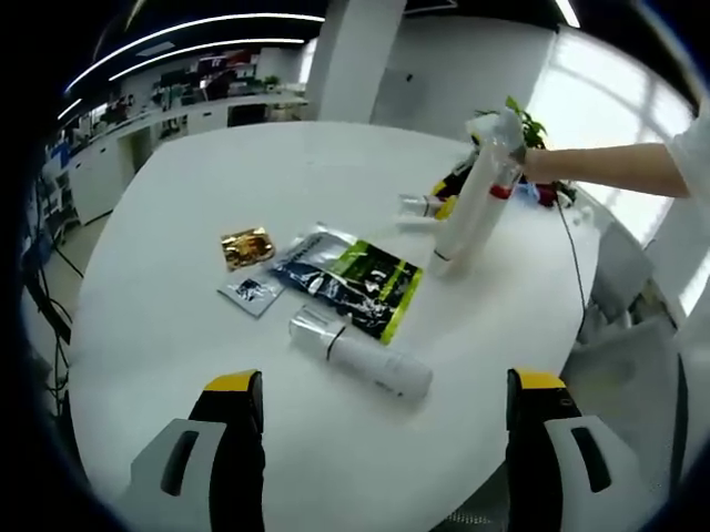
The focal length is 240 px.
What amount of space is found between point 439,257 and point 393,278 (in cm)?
6.2

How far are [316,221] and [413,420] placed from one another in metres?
0.276

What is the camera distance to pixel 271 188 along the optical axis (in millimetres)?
364

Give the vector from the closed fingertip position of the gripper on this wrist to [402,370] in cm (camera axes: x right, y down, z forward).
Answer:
(2.1, 2.4, 4.2)

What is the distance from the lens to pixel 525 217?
0.586 m

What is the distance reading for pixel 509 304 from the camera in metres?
0.293

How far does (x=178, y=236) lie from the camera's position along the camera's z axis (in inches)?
9.28

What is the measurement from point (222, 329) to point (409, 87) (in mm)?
3315

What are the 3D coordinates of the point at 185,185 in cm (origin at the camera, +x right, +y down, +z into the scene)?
(-38.2, -17.4, 32.5)

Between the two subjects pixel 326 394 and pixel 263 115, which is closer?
pixel 326 394

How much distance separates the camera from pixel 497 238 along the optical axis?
423 millimetres

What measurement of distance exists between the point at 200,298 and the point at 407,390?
0.711ft

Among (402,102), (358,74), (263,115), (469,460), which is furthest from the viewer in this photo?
(402,102)

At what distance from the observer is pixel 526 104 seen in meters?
1.490

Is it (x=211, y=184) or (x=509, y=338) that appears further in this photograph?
(x=211, y=184)

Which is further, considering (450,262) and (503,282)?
(503,282)

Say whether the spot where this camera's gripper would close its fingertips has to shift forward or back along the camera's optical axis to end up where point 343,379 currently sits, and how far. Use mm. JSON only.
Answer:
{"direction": "forward", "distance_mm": 54}

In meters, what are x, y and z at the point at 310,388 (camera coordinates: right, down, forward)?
(-0.054, 0.092, 0.166)

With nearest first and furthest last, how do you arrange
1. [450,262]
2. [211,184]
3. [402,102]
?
1. [450,262]
2. [211,184]
3. [402,102]

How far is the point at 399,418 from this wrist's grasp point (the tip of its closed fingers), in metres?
0.081

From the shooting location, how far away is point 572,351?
0.250 metres

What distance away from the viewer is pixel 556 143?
1.449 meters

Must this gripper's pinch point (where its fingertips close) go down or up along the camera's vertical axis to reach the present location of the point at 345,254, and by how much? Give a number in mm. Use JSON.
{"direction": "up", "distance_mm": 73}

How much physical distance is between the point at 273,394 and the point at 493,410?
0.652 feet

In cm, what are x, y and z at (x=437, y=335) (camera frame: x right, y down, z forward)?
(6.2, 6.4, 23.2)

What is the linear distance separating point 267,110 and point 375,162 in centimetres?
280.2

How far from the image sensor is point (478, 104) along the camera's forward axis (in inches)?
73.48
